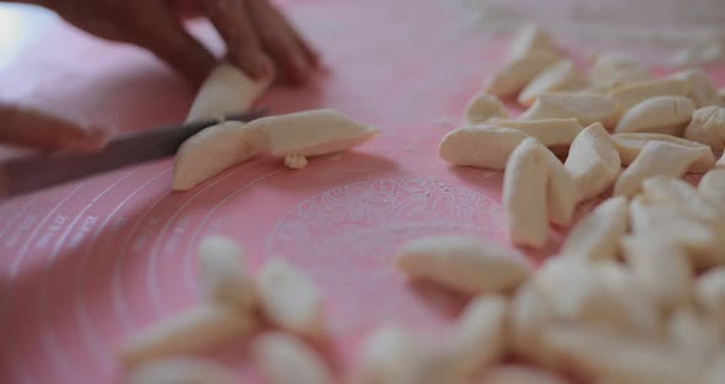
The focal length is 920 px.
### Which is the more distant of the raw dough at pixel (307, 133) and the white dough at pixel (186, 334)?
the raw dough

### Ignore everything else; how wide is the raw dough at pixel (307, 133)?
0.7 inches

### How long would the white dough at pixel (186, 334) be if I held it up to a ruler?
1.6 inches

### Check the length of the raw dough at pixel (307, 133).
2.0 inches

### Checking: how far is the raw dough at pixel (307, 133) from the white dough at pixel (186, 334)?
4.3 inches

